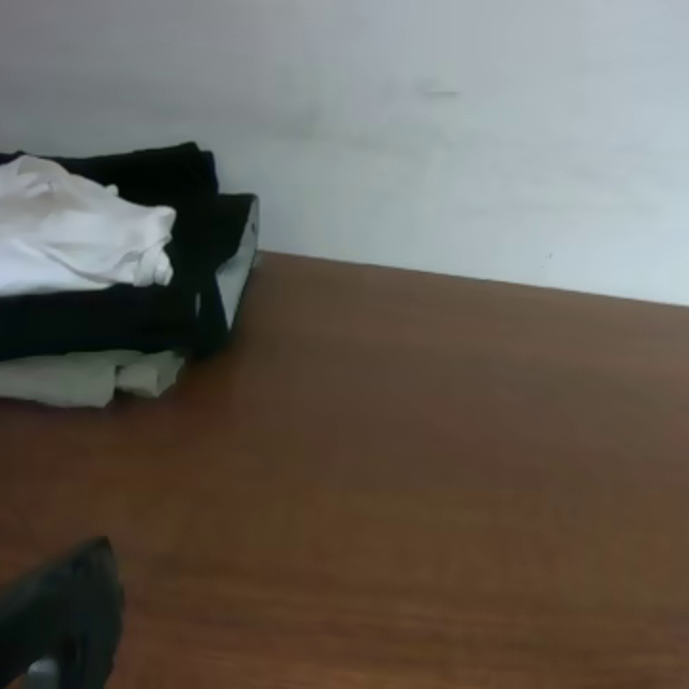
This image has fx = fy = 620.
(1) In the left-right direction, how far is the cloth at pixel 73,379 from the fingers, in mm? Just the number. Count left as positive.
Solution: 214
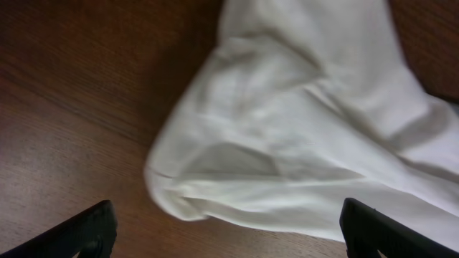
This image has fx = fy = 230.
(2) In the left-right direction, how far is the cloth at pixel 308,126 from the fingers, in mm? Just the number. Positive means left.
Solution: -67
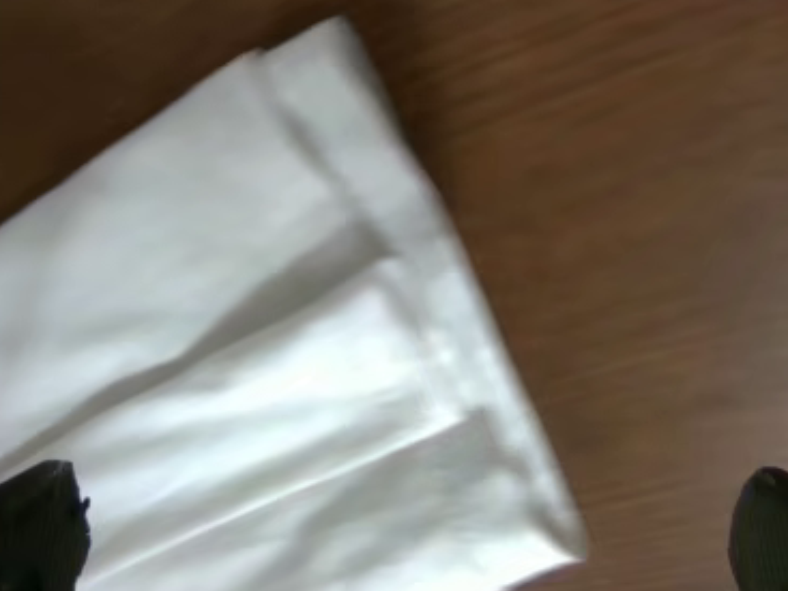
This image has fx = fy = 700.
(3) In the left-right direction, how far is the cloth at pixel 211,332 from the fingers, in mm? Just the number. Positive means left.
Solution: 56
